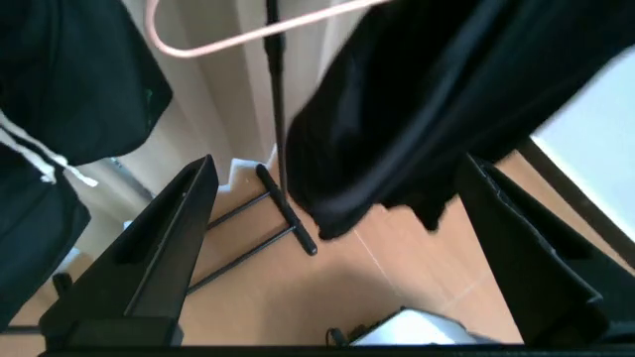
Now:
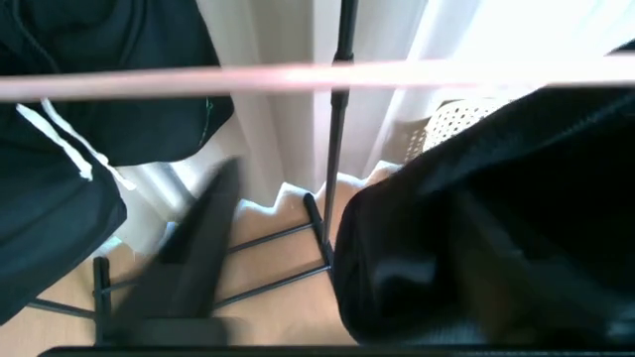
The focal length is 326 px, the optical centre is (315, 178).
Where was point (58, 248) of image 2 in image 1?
[32, 258]
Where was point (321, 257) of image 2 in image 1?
[285, 220]
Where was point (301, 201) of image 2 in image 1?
[254, 173]
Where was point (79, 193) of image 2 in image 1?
[42, 200]
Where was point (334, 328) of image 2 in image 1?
[309, 282]
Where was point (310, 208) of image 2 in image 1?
[264, 178]
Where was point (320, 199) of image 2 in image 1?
[273, 167]
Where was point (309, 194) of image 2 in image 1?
[260, 165]
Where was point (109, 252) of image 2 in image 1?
[69, 266]
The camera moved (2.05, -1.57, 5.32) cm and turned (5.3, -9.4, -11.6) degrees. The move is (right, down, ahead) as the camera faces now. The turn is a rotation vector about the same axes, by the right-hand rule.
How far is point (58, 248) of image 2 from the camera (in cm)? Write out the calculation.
Match in image 1: (32, 258)
Lens distortion: small
With the camera's turn undone = (32, 258) rotated by (-5.3, 9.4, 11.6) degrees = (99, 231)
Parallax in x = 99 - 58 = 41 px
Pixels from centre = 99 - 315 = -216 px
Depth = (focal length · move right - pixels from centre · move ahead) / parallax = (326 · 2.05 - (-216) · 5.32) / 41 = (668.3 - (-1149.12)) / 41 = 1817.42 / 41 = 44.3 cm
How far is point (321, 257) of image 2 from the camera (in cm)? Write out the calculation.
Match in image 1: (285, 220)
Lens distortion: small
With the camera's turn undone = (285, 220) rotated by (-5.3, 9.4, 11.6) degrees = (327, 249)
Parallax in y = 249 - 257 = -8 px, too small to triangulate
Estimated depth ≈ 113.1 cm
